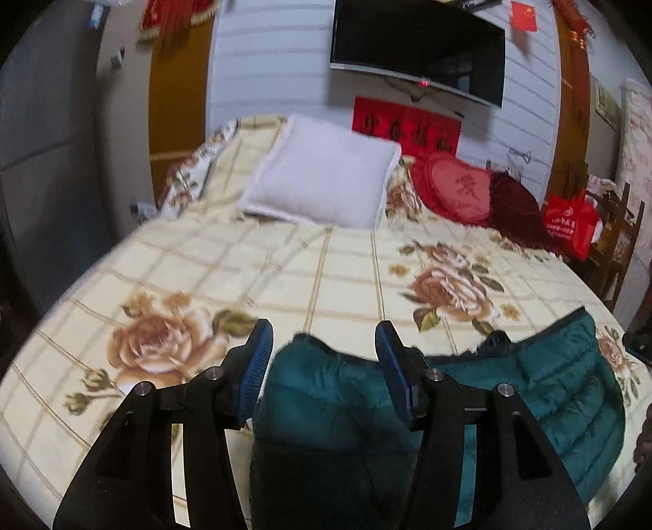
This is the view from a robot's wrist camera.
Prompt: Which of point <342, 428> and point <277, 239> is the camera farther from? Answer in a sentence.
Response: Out of point <342, 428> and point <277, 239>, the one further from the camera is point <277, 239>.

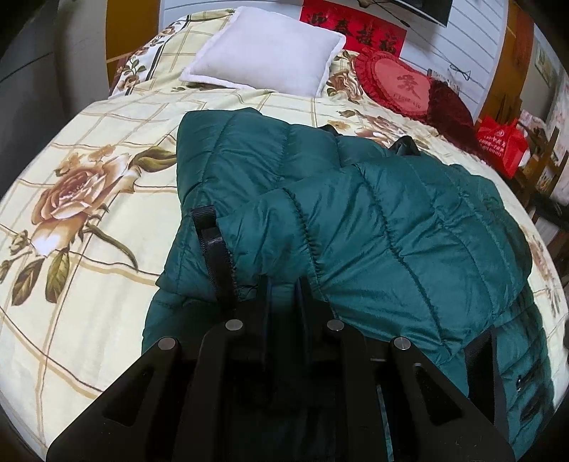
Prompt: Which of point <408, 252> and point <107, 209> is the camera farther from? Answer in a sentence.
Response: Out of point <408, 252> and point <107, 209>, the one further from the camera is point <107, 209>.

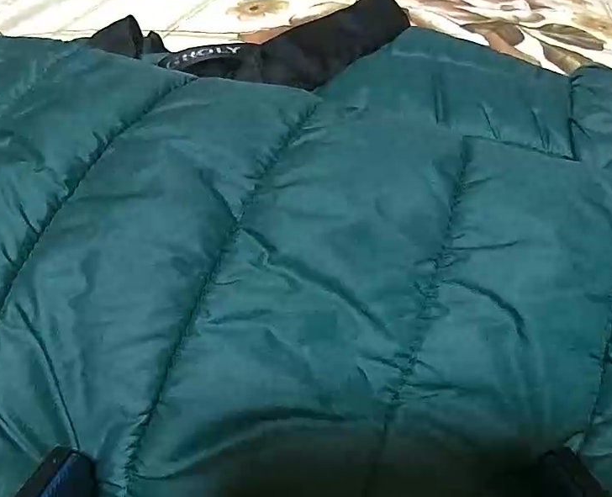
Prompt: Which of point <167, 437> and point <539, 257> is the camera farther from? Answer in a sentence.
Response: Out of point <167, 437> and point <539, 257>, the one further from the camera is point <539, 257>.

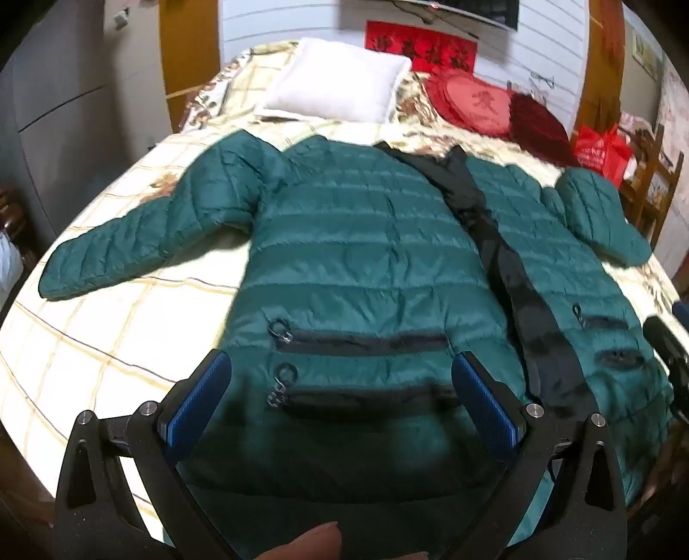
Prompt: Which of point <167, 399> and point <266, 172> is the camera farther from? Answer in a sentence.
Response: Out of point <167, 399> and point <266, 172>, the one further from the camera is point <266, 172>.

